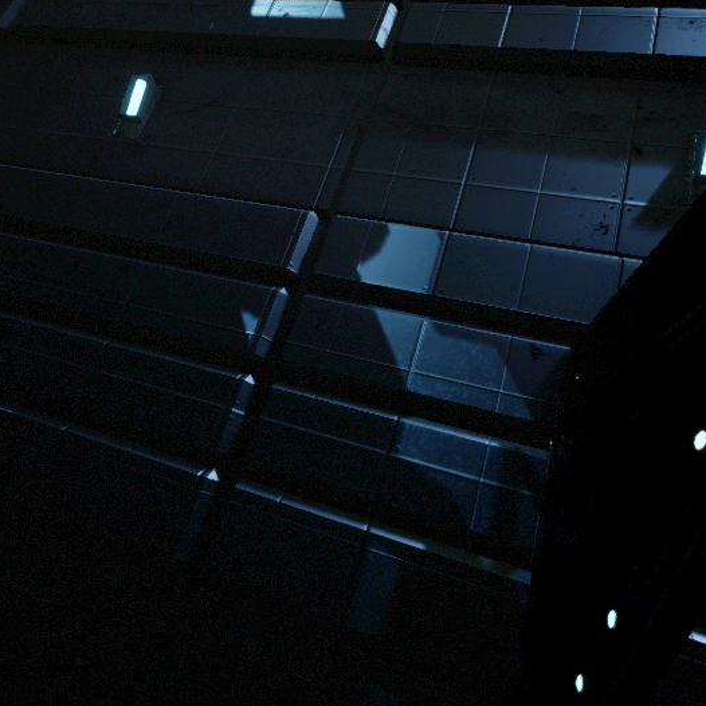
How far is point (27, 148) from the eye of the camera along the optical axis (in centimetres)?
590

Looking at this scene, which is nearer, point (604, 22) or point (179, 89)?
point (604, 22)

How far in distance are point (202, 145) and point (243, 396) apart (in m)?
3.46

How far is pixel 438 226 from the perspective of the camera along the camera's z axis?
455cm

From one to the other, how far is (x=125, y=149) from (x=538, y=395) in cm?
572

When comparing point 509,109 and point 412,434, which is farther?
point 509,109

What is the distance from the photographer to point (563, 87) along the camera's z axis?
503 cm

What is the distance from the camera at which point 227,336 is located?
4.11 m

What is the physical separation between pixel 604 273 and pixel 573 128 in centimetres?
191

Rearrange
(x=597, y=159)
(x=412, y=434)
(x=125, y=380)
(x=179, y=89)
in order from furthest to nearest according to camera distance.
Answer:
1. (x=179, y=89)
2. (x=597, y=159)
3. (x=125, y=380)
4. (x=412, y=434)

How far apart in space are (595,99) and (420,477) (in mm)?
4475

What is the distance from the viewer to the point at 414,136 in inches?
199

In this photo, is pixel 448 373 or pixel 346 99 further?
pixel 346 99

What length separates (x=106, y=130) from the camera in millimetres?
5814

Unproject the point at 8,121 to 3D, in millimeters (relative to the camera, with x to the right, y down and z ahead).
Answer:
(-4884, -3249, 6178)

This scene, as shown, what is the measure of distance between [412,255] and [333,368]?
1.34 meters

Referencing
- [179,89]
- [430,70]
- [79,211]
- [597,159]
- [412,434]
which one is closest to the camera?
[412,434]

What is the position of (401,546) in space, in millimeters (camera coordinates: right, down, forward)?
(373, 1494, 3196)

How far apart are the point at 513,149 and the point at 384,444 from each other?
3.48 m

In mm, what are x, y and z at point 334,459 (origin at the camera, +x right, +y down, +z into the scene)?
(-154, 903, 3520)

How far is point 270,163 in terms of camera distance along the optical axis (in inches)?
204

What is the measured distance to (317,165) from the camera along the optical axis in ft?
16.7

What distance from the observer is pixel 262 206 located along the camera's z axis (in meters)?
4.68
